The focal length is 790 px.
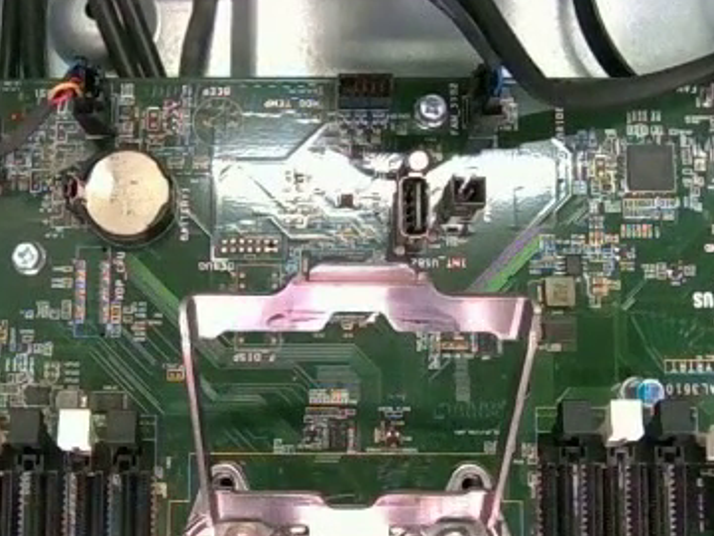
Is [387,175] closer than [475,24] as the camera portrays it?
No

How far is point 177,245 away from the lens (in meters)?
0.184

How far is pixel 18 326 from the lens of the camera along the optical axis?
178 mm

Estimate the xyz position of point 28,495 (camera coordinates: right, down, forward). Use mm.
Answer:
(-73, 50, 167)

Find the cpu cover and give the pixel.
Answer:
(359,300)

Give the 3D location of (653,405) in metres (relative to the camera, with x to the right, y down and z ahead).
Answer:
(0.063, 0.029, 0.169)

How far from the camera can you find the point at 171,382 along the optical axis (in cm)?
17.7

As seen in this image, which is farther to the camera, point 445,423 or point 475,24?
point 445,423

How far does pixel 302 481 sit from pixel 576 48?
0.427ft

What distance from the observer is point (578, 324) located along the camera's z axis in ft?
0.609

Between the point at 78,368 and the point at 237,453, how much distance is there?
0.042 m

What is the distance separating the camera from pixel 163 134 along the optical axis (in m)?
0.190

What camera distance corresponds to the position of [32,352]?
0.581 feet

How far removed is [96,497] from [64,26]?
0.405ft

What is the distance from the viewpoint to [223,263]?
18.4cm

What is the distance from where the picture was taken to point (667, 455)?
0.554ft
